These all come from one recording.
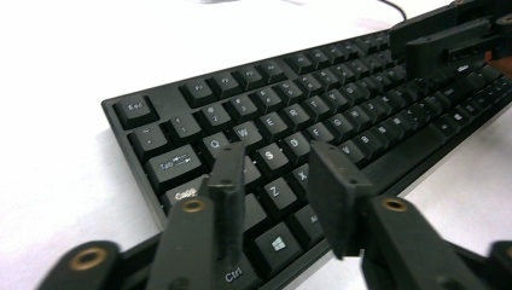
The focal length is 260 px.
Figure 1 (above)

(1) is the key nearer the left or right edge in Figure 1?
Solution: left
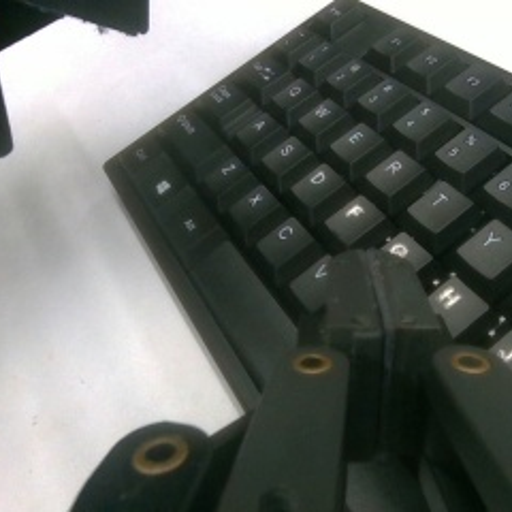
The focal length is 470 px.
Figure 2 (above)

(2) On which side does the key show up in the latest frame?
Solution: right
